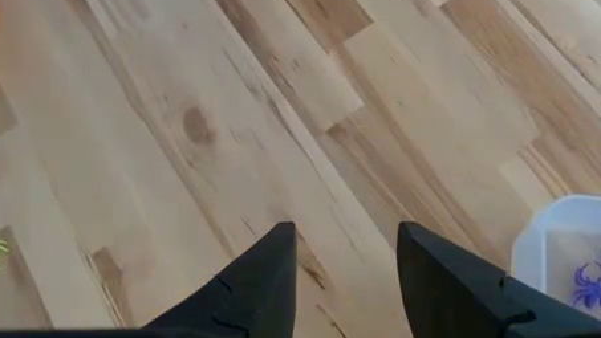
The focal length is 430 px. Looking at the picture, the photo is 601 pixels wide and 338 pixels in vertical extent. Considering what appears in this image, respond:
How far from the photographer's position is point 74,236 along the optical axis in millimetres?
313

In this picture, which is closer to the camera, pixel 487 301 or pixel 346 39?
pixel 487 301

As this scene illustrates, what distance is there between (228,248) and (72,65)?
0.199 metres

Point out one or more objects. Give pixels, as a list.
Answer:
- clear tray (543, 239)

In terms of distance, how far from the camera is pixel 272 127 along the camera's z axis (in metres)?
0.311

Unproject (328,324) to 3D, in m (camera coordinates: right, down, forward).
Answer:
(0.018, 0.099, 0.275)

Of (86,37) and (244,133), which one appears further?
(86,37)

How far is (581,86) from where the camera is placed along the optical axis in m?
0.286

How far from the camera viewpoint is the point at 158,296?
11.59 inches

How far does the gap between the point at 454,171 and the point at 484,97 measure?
58 millimetres

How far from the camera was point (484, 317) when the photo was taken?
6.2cm

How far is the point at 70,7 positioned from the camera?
36.2 centimetres

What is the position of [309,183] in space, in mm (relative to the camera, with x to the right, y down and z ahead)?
(7, 10, 298)

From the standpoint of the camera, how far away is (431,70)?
0.304 metres

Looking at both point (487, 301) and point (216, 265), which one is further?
point (216, 265)

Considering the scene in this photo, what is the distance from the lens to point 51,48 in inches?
13.97

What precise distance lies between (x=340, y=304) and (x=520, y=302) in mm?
222

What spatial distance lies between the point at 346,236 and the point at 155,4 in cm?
24.1
